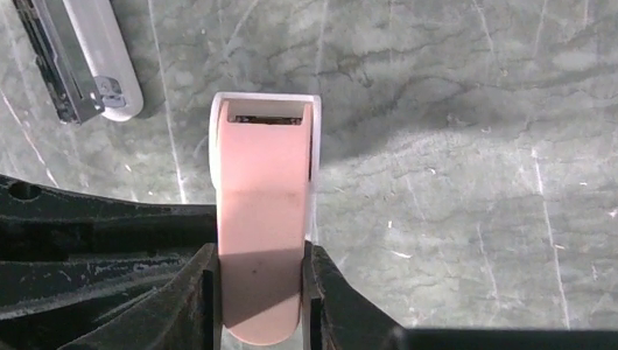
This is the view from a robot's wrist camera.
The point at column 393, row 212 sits 7.7 inches from the camera.
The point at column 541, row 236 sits 6.6 inches from the camera.
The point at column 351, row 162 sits 7.5 inches from the camera.
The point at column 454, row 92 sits 6.2 inches from the camera.
